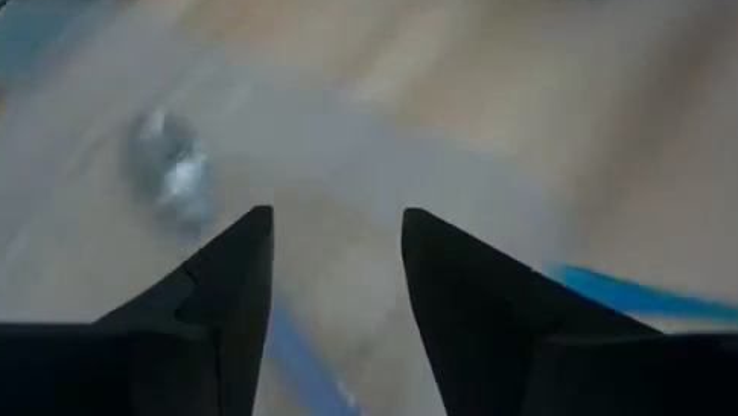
The silver spoon bowl at pixel x=169, y=168 is out of line with the gripper, and to fix that it must be moved in the image to the right.
Horizontal move in the image needed to bring the silver spoon bowl at pixel x=169, y=168 to the lilac strip at pixel x=306, y=351: right.
Vertical direction of the silver spoon bowl at pixel x=169, y=168 from the lilac strip at pixel x=306, y=351 in the frame: up
